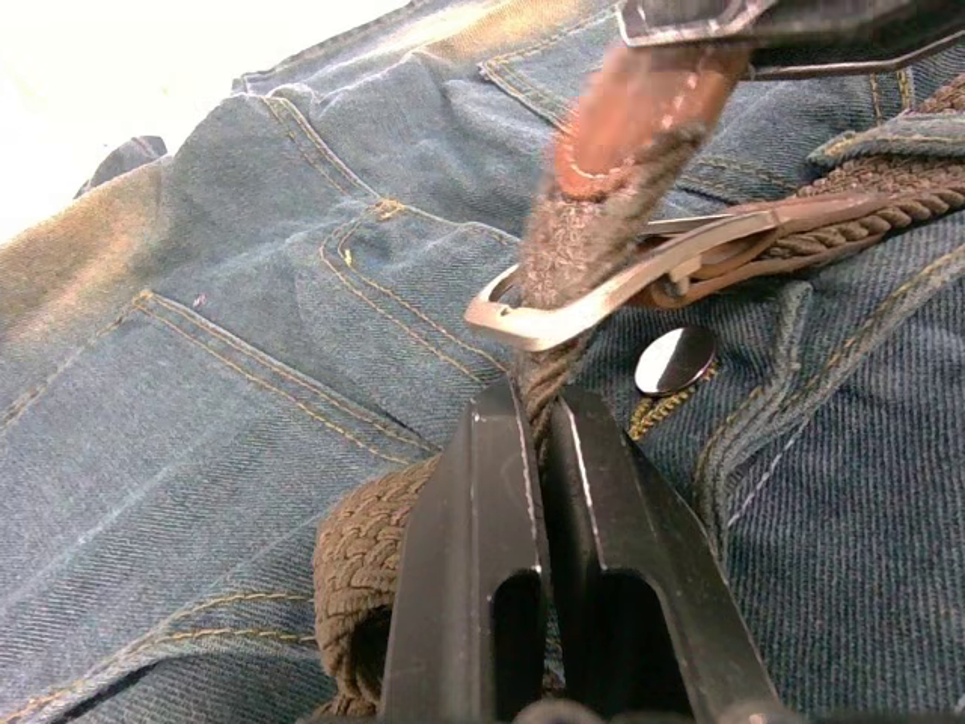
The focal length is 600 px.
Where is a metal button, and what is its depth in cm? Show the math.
Location: (676, 359)
Edges: (635, 381), (716, 340)
Size in pixels = √((716 - 635)² + (381 - 340)²) = 91 px
Physical size ≈ 1.6 cm
Distance from the camera = focal length · physical size / size in pixels = 600 · 1.6 / 91 = 10.5 cm
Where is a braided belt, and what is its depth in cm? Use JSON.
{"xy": [364, 543], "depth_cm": 8.2}
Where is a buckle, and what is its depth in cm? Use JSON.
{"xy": [605, 285], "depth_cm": 7.5}
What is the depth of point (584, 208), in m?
0.074
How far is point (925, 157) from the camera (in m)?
0.119
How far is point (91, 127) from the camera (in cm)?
34.0
